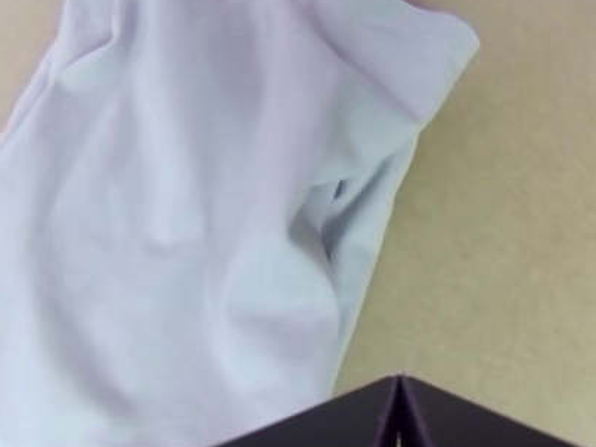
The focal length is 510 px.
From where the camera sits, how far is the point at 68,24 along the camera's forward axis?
0.249 metres

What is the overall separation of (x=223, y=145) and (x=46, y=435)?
163 mm

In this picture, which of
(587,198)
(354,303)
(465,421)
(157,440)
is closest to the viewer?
(465,421)

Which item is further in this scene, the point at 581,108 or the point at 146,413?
the point at 581,108

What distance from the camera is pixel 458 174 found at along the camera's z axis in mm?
283

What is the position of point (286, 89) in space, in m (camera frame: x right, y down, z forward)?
(-0.007, -0.067, 0.249)

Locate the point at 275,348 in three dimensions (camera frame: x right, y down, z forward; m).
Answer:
(-0.011, 0.056, 0.227)

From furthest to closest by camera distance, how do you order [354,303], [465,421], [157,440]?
[354,303], [157,440], [465,421]

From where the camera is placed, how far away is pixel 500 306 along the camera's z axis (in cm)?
26.6

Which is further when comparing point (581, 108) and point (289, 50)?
point (581, 108)

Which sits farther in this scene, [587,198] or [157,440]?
[587,198]

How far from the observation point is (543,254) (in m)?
0.280

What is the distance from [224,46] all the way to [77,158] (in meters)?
0.094

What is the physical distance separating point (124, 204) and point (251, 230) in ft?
0.216

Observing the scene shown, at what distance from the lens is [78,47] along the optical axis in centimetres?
24.8

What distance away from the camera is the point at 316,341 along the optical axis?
0.750ft

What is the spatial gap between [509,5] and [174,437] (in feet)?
1.169

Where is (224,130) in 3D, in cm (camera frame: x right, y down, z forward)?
(-3.7, -4.5, 24.7)

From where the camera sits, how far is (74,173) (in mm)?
235

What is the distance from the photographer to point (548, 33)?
0.334 m

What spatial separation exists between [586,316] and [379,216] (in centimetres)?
14.9

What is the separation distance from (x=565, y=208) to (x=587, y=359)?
0.098m

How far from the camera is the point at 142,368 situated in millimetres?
224
